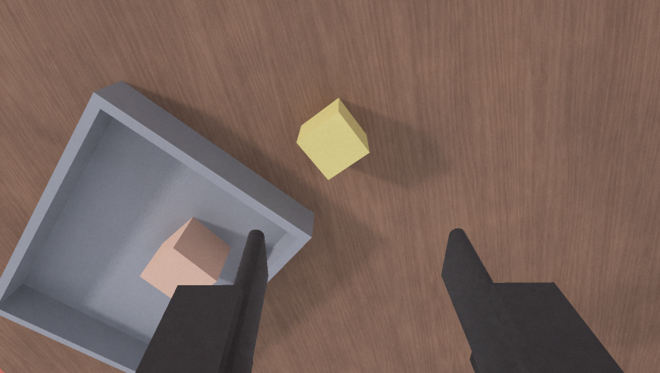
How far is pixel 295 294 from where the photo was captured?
308 mm

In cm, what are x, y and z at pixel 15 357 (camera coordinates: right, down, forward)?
(-30.4, 16.5, 35.5)

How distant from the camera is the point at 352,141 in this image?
210 mm

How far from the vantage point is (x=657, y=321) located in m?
0.31

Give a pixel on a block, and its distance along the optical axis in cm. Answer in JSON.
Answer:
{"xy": [333, 139], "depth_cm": 21.0}

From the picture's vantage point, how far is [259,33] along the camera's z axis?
212mm

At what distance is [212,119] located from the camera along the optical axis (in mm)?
237

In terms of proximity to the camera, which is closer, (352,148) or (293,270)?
(352,148)

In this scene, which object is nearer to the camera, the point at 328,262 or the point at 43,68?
the point at 43,68

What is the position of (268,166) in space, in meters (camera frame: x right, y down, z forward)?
(-0.043, -0.014, 0.252)

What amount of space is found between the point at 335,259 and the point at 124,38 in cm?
20.5

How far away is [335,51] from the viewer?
21.6 centimetres

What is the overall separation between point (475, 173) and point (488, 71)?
68mm

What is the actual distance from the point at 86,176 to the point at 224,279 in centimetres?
12.5

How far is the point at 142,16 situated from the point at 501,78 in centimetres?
21.3

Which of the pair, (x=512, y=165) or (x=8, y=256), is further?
(x=8, y=256)

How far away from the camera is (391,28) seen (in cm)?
20.9

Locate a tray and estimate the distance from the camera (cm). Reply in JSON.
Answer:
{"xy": [128, 221], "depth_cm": 27.3}

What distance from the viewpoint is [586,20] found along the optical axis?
0.673 ft
